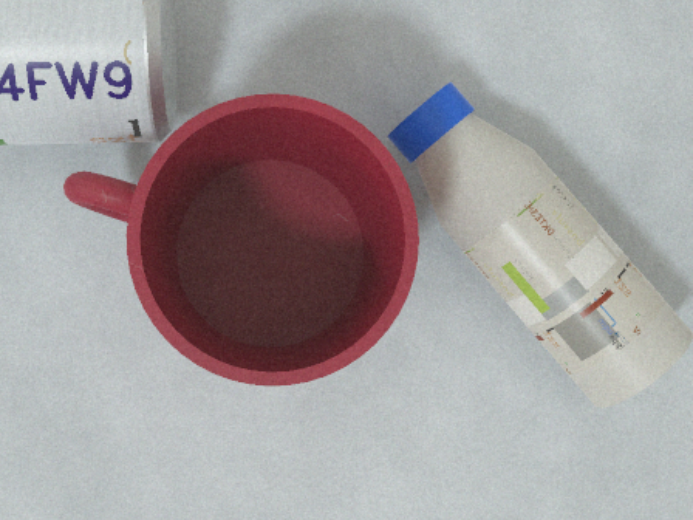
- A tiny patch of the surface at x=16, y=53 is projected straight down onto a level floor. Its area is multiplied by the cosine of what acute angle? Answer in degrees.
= 21
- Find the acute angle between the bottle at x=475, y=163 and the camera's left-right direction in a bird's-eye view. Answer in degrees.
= 50
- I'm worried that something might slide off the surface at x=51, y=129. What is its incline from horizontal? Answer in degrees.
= 71
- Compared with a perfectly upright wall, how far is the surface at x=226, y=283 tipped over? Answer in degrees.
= 90
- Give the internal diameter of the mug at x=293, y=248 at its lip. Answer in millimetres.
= 76
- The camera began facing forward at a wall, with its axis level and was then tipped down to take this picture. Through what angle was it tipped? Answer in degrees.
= 85
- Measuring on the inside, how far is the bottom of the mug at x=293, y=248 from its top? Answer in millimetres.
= 87
